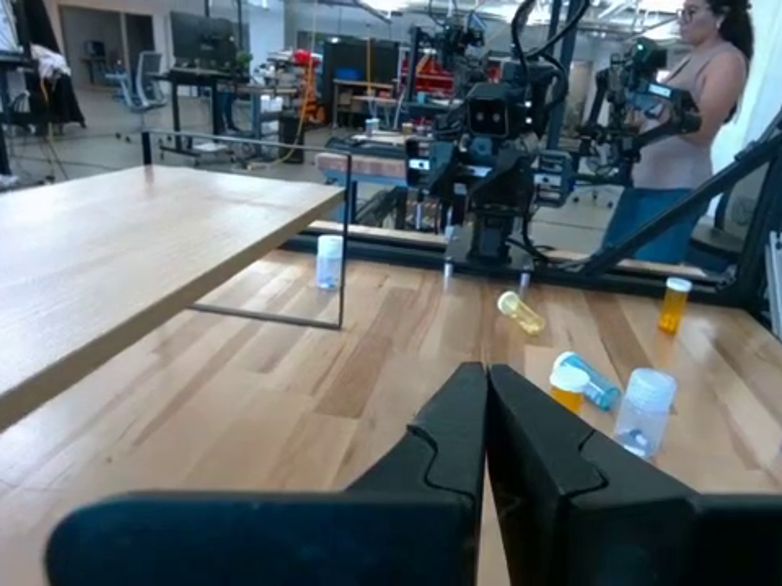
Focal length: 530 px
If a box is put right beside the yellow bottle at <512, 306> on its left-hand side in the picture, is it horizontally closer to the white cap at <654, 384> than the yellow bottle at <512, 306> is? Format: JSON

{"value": "no"}

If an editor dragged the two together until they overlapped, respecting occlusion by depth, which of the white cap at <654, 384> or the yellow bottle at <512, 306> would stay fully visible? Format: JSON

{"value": "the white cap"}

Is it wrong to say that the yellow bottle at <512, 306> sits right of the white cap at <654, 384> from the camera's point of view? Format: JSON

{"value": "yes"}

